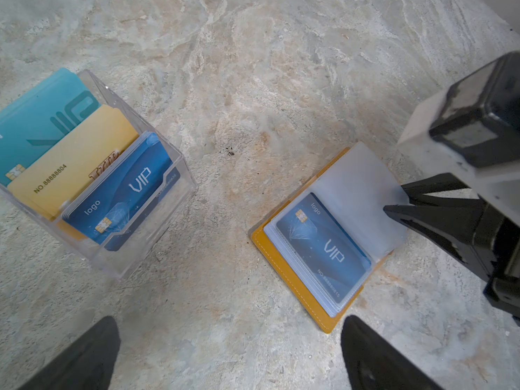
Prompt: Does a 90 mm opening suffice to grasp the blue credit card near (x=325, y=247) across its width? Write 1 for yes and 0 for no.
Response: 1

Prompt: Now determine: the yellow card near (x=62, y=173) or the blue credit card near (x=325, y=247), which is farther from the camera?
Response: blue credit card

